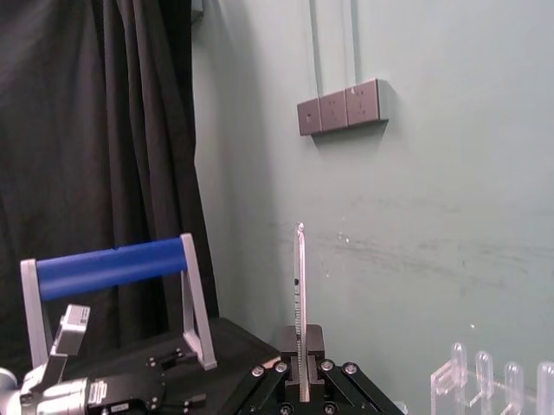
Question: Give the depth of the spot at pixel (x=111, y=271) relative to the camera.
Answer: About 64.1 cm from the camera.

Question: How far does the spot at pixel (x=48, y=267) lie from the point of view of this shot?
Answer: Its depth is about 59.6 cm.

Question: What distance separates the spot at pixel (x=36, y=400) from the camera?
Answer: 41.1 cm or so.

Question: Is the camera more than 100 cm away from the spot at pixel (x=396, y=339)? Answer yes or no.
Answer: No

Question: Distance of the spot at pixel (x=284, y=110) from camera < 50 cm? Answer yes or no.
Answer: No

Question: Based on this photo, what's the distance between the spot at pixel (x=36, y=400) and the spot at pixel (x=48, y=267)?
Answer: ~25.3 cm

